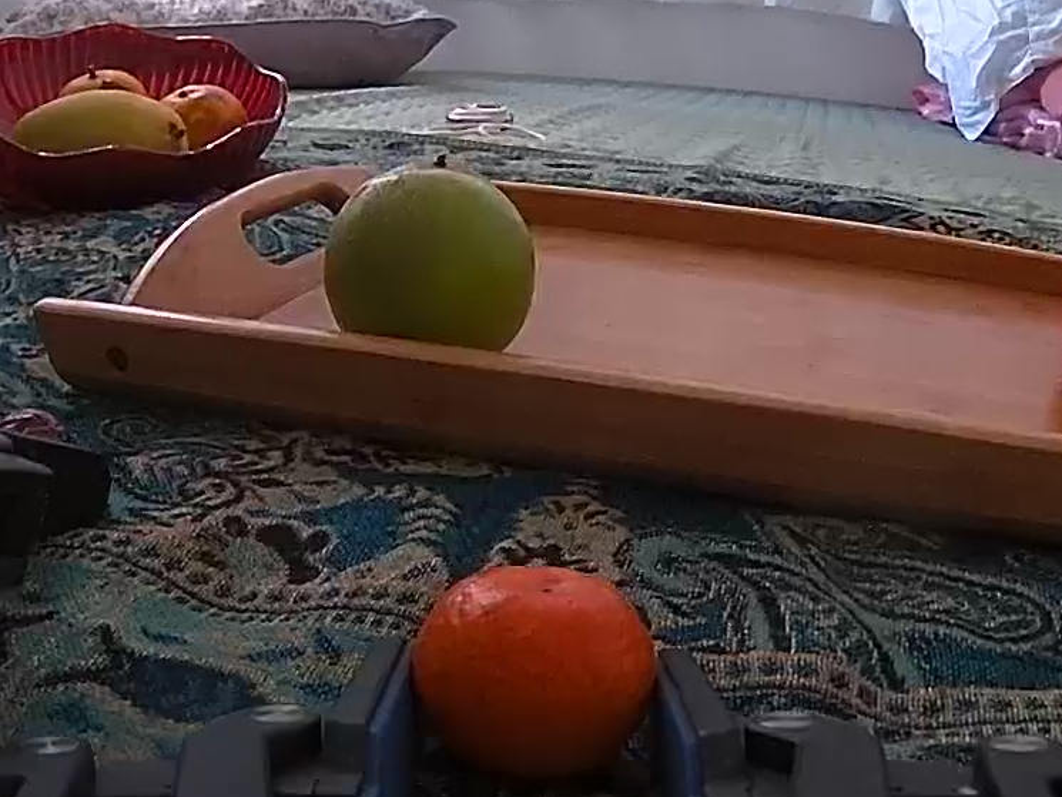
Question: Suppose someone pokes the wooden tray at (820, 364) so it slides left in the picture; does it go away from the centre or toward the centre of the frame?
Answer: toward the centre

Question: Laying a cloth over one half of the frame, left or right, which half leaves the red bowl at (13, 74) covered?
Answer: left

